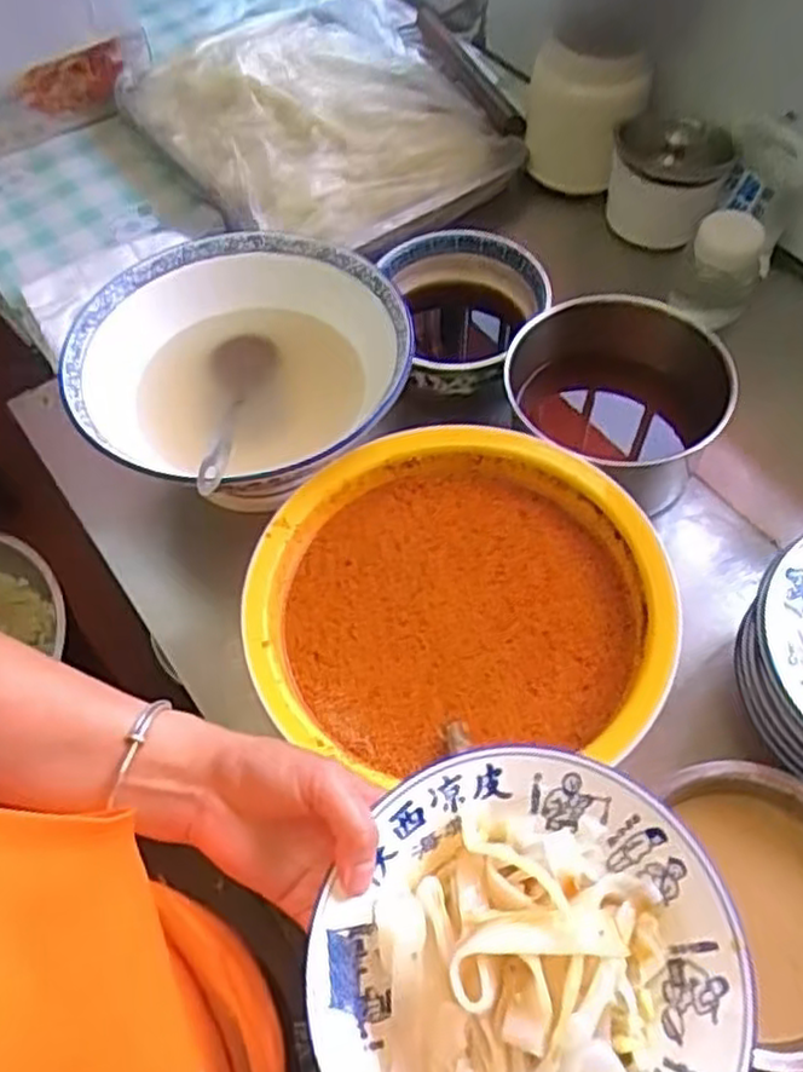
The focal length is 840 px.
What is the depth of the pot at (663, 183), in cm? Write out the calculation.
Endpoints: (655, 114), (655, 252)
Physical size ≈ 15.2 cm
Apparent size = 252 - 114 = 138 px
Distance from the camera = focal length * physical size / apparent size = 840 * 15.2 / 138 = 92.5 cm
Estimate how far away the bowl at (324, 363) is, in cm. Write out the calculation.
Endpoints: (56, 372), (410, 372)
Physical size ≈ 32.1 cm
Apparent size = 410 - 56 = 354 px
Distance from the camera = focal length * physical size / apparent size = 840 * 32.1 / 354 = 76.2 cm
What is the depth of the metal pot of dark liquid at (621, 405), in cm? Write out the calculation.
Endpoints: (531, 320), (711, 444)
Physical size ≈ 20.4 cm
Apparent size = sqrt((711 - 531)^2 + (444 - 320)^2) = 219 px
Distance from the camera = focal length * physical size / apparent size = 840 * 20.4 / 219 = 78.2 cm
